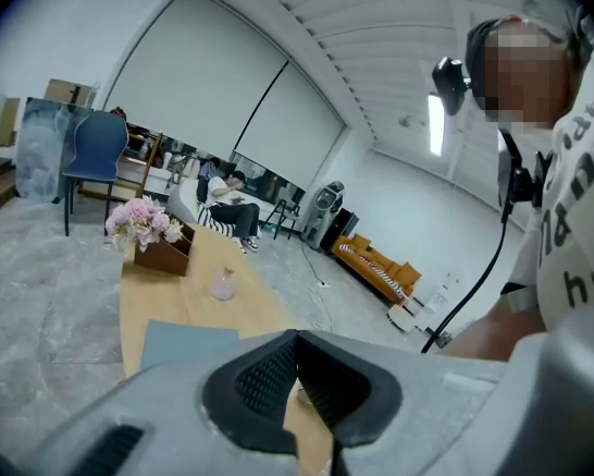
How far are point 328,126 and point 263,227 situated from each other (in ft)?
7.591

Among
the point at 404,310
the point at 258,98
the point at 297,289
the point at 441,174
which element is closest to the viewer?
the point at 297,289

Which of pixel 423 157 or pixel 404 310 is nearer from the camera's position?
pixel 404 310

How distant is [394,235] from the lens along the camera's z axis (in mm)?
3201

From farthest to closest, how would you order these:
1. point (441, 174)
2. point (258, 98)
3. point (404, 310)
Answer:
point (441, 174), point (404, 310), point (258, 98)

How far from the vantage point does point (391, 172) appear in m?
3.385

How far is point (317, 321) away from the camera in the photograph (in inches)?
52.17

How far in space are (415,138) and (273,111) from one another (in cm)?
259.9

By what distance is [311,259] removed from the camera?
2.707m

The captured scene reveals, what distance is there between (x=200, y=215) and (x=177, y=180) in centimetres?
70.0

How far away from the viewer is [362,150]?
11.592 ft

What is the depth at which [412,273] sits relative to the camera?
277.2cm

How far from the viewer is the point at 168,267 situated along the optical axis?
413 mm

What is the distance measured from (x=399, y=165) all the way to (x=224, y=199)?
12.284 ft

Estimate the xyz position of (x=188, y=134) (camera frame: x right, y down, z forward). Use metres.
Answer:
(-1.330, -1.306, 1.639)

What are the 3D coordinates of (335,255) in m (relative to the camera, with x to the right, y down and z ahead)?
(0.802, 0.356, 3.323)

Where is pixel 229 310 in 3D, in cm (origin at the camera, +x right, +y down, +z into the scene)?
(-20.1, 21.4, 43.4)

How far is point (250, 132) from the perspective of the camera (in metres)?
2.128

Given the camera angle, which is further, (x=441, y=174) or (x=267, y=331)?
(x=441, y=174)

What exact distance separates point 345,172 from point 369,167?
2.376 ft

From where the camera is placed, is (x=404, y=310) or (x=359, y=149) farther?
(x=359, y=149)

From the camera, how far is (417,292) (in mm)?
2730

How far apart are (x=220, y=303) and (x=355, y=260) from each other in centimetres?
290.6
